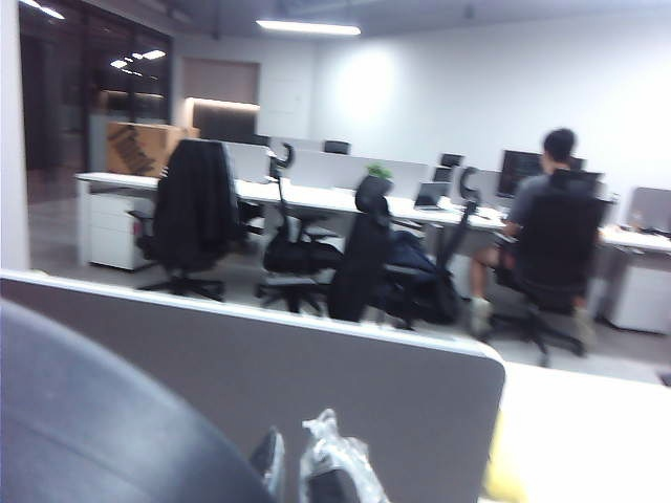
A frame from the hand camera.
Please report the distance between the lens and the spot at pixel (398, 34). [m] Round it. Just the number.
5.0
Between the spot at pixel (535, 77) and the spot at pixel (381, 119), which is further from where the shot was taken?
spot at pixel (381, 119)
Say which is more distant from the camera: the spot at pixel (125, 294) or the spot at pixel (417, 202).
spot at pixel (417, 202)
